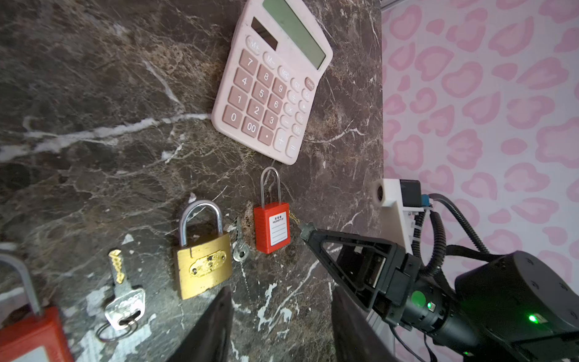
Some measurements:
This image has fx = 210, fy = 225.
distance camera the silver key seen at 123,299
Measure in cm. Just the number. 14.1
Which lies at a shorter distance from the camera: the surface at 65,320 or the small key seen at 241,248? surface at 65,320
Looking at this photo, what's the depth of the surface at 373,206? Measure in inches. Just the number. 20.3
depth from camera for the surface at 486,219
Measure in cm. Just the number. 51.4
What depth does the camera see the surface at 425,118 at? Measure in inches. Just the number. 21.9
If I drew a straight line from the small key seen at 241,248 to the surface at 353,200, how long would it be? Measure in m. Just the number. 0.281
